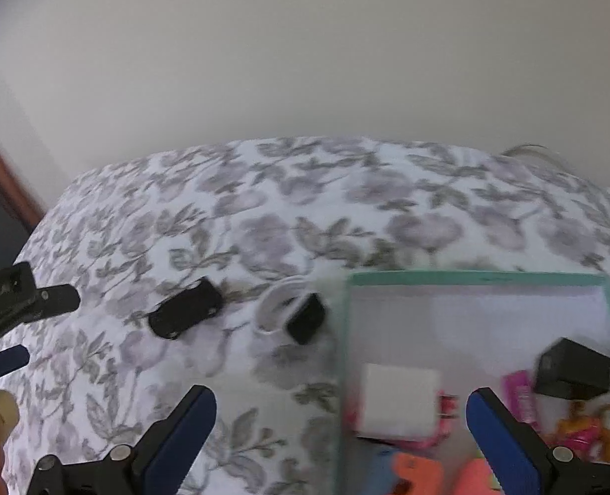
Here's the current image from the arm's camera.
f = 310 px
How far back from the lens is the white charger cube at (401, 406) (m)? Roughly 0.139 meters.
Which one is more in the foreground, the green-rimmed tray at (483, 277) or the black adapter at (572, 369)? The black adapter.
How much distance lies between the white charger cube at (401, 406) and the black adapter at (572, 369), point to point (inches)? Around 4.6 inches, point to point.
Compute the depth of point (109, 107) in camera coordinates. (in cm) Roughly 51.3 centimeters.
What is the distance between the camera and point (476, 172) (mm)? About 309 millimeters.
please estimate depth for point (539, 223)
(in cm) It's 24.6 centimeters away.
